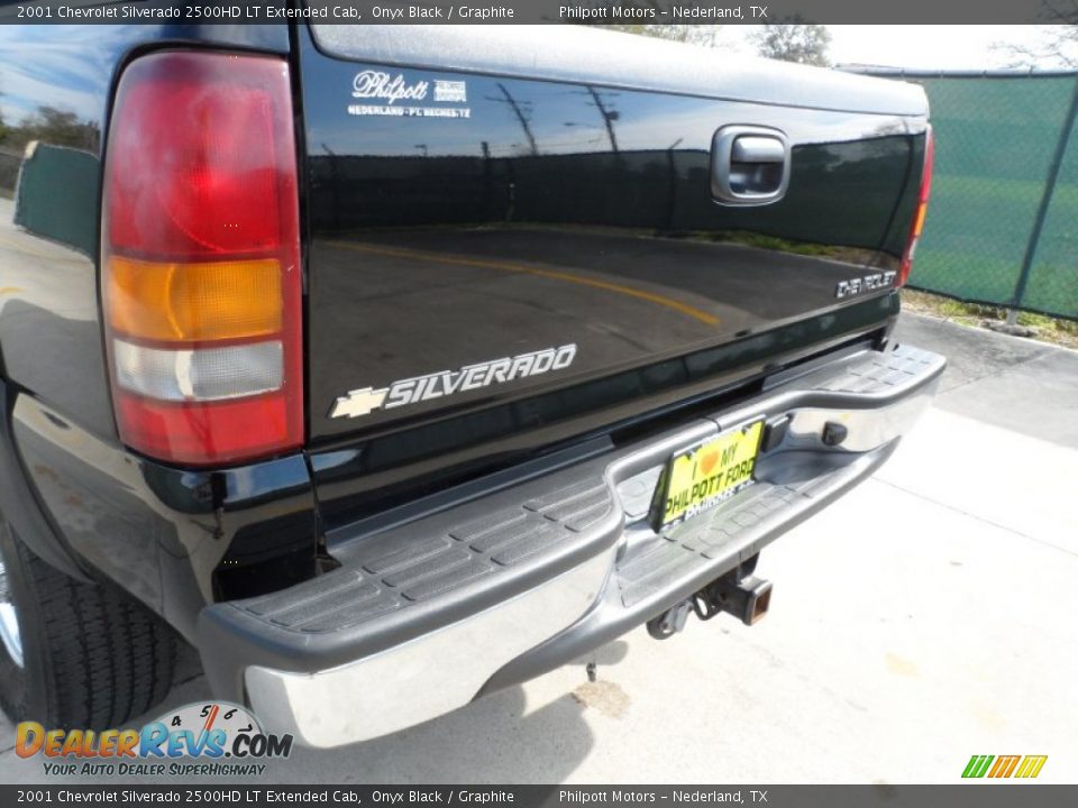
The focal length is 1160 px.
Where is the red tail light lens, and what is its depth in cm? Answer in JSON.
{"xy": [202, 258], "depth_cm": 133.2}
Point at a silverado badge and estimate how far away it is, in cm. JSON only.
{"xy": [453, 382], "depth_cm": 158.7}
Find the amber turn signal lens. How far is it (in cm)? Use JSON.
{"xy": [193, 300], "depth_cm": 134.1}
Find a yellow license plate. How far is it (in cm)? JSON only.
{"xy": [706, 475], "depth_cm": 192.0}
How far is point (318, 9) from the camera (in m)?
1.355
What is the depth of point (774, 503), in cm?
201.9
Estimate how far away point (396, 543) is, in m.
1.544
